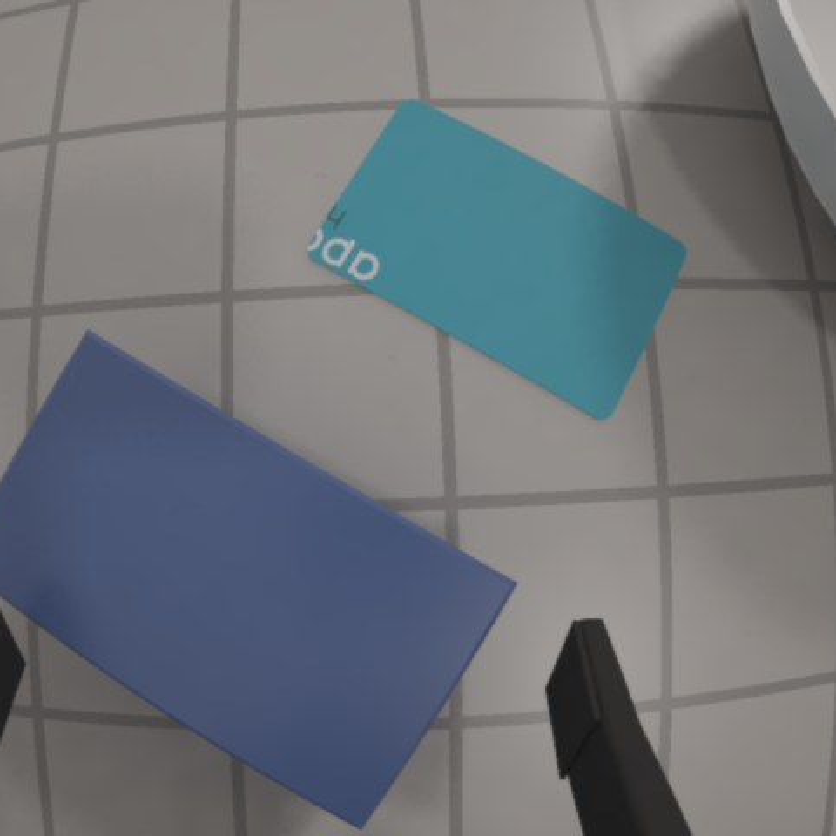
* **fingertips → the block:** 1.5 cm
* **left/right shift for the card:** 4.8 cm right
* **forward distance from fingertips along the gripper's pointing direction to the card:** 10.0 cm
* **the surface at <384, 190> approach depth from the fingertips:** 11.4 cm
